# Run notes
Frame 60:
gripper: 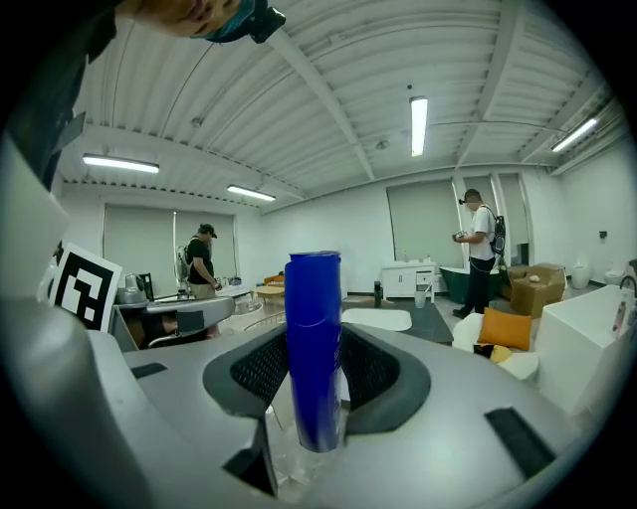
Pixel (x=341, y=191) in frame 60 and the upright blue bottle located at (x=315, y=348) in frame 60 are 3.8 m apart.
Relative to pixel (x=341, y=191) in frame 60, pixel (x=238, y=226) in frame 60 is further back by 0.6 m.
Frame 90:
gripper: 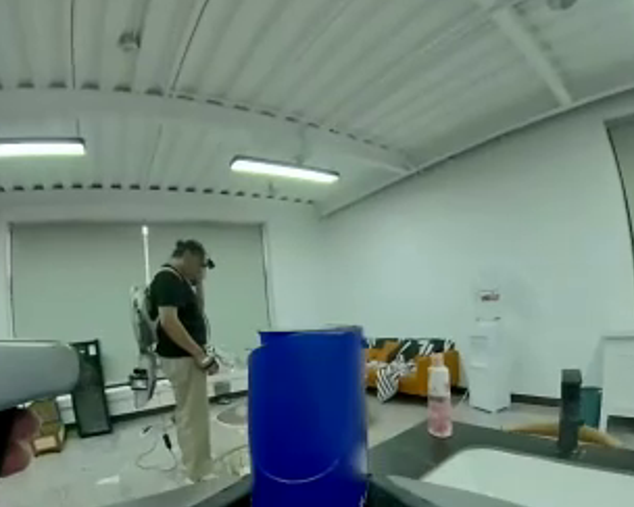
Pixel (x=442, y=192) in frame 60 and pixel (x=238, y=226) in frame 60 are 5.3 m apart.
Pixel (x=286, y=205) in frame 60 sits 4.2 m from the camera.
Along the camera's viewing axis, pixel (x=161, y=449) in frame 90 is 2.2 m out.
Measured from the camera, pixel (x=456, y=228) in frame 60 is 2.4 m away.
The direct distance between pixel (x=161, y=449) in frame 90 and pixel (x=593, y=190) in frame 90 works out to 4.3 m.
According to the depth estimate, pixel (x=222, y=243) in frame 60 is 3.8 m from the camera.
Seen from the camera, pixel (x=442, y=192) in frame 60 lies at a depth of 2.5 m.
